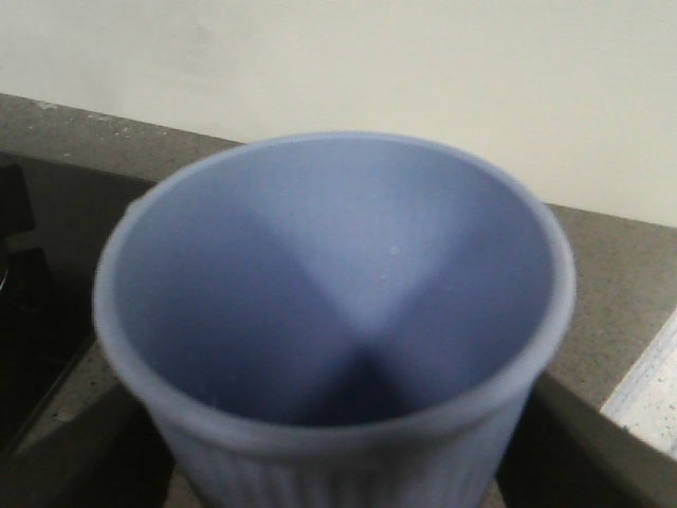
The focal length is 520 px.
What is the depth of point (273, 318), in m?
0.128
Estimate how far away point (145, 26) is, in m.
0.460
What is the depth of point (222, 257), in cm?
11.4
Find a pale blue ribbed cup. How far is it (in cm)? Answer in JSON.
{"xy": [339, 287], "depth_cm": 13.1}
